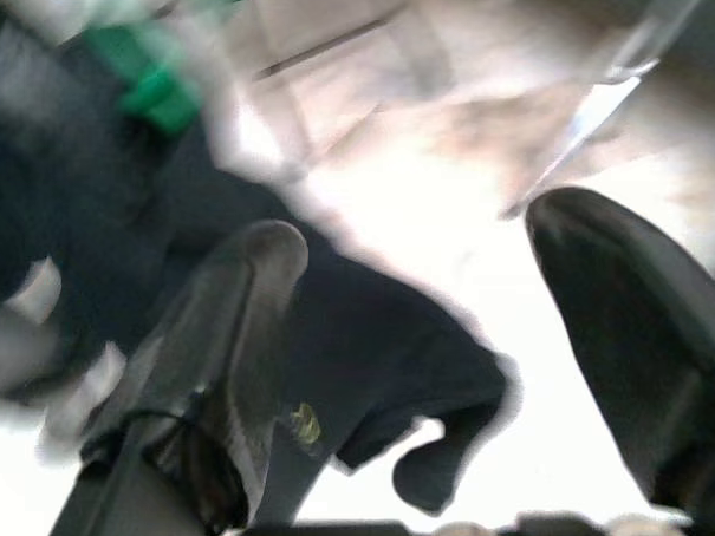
Could you tell me how far apart point column 251, row 278 and point column 336, row 528 really are?
(A) 4 cm
(B) 2 cm
-> A
Need depth of point column 441, row 269 from the camera.
(A) 94 cm
(B) 44 cm
-> A
Is the gap between the camera and point column 247, row 464 smaller than 10 cm?
(A) Yes
(B) No
-> A
From where this photo was taken, how far away is point column 467, row 224?
(A) 61 cm
(B) 99 cm
(C) 38 cm
-> B
